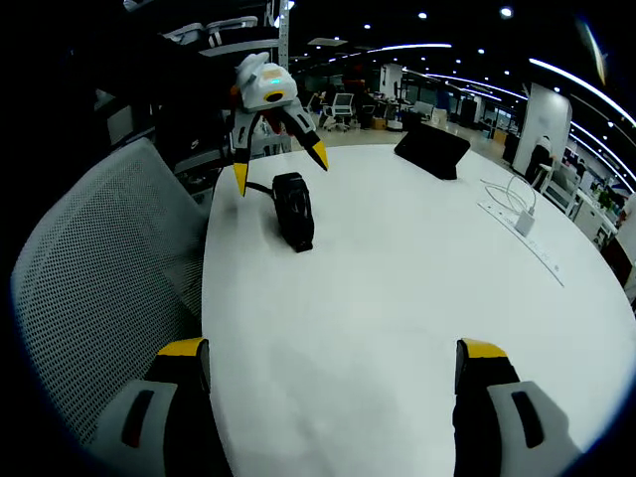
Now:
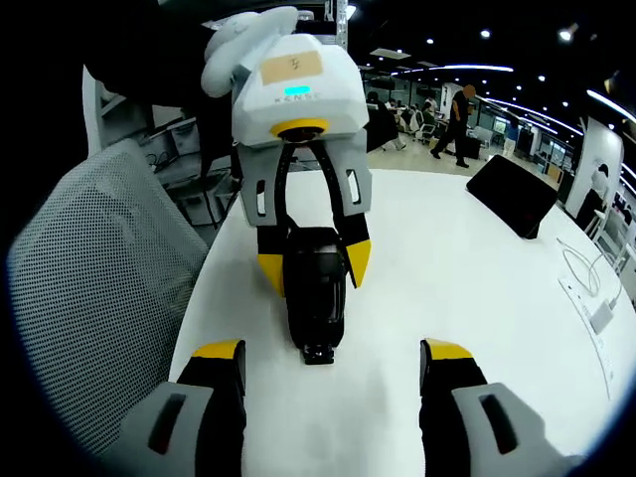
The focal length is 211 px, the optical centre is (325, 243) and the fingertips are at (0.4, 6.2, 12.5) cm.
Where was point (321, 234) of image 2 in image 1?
[292, 176]
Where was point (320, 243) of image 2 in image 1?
[290, 177]
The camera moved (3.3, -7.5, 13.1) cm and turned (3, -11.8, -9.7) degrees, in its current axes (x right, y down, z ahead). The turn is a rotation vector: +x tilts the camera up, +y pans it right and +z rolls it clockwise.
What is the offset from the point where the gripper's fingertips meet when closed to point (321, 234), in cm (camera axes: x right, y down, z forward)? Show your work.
Same point in image 1: (292, 176)
Lens distortion: too large to triangulate
Depth by eye ≈ 15.7 cm
Right of the camera = (x - centre x) · depth / focal length = (321 - 325) · 15.7 / 211 = -0.3 cm
Down from the camera = (y - centre y) · depth / focal length = (234 - 243) · 15.7 / 211 = -0.7 cm
From the fingertips = (right, down, depth) - fingertips = (-0.3, -0.7, 15.7) - (0.4, 6.2, 12.5) = (-0.7, -6.9, 3.2) cm
Would closing now pinch that exact spot? no
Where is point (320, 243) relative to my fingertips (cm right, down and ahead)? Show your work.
Same point in image 1: (290, 177)
Lens distortion: too large to triangulate
Depth by eye ≈ 15.0 cm
Right of the camera = (x - centre x) · depth / focal length = (320 - 325) · 15.0 / 211 = -0.4 cm
Down from the camera = (y - centre y) · depth / focal length = (243 - 243) · 15.0 / 211 = 0.0 cm
From the fingertips = (right, down, depth) - fingertips = (-0.4, 0.0, 15.0) - (0.4, 6.2, 12.5) = (-0.8, -6.2, 2.5) cm
Would closing now pinch that exact spot? no
